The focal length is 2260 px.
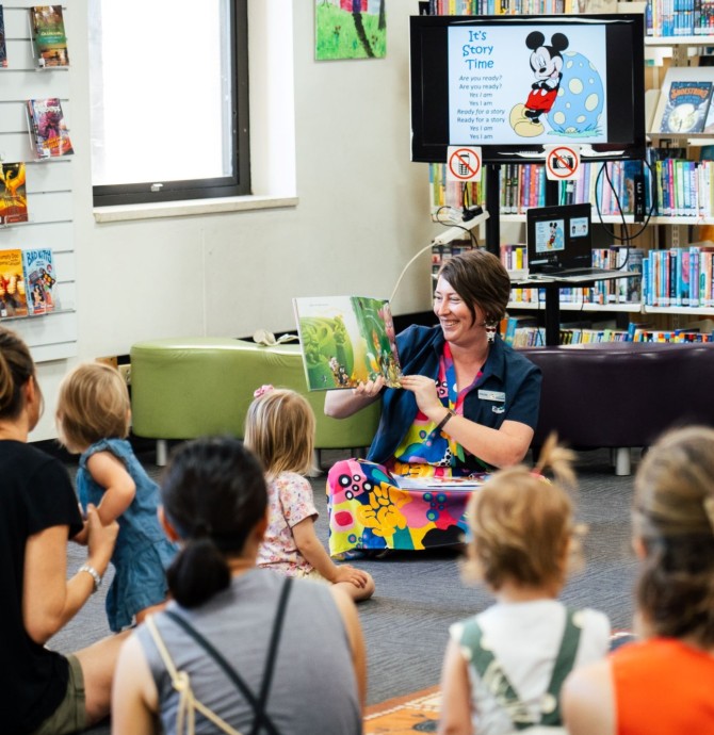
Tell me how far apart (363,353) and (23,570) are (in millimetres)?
2553

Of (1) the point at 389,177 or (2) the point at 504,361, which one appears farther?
(1) the point at 389,177

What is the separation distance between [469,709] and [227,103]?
25.7 ft

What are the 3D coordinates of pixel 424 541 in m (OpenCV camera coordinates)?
(0.21, 0.54, 6.97)

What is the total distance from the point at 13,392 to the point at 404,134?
23.7ft

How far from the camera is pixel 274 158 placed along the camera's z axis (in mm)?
10607

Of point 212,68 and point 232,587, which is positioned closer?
point 232,587

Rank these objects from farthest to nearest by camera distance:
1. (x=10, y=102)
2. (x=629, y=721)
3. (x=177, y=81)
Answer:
1. (x=177, y=81)
2. (x=10, y=102)
3. (x=629, y=721)

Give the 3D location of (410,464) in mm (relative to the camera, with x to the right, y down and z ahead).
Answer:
(166, 301, 6979)

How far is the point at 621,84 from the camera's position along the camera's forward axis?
9.76 meters

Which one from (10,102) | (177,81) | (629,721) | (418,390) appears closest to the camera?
(629,721)

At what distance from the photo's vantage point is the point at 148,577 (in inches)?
197

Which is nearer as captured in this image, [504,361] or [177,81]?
[504,361]

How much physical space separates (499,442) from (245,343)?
2.78m

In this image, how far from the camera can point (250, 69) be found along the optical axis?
10637mm

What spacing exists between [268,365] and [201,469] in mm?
5952

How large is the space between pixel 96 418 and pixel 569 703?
2483 mm

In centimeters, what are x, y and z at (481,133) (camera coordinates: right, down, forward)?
(54, -103, 989)

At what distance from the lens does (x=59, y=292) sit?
899 centimetres

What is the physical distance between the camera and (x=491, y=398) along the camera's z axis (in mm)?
6788

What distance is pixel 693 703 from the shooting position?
8.43 ft

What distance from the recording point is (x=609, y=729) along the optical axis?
2587mm

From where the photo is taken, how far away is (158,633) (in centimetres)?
298
